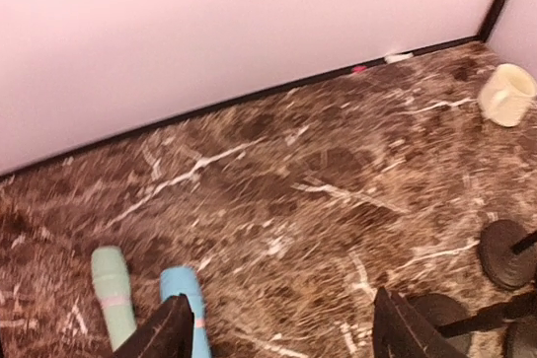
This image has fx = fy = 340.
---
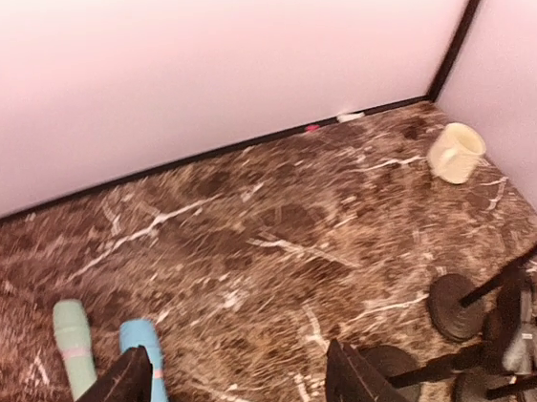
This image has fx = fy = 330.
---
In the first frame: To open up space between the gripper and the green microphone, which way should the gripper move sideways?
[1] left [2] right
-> [2] right
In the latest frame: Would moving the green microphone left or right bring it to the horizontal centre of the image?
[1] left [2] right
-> [2] right
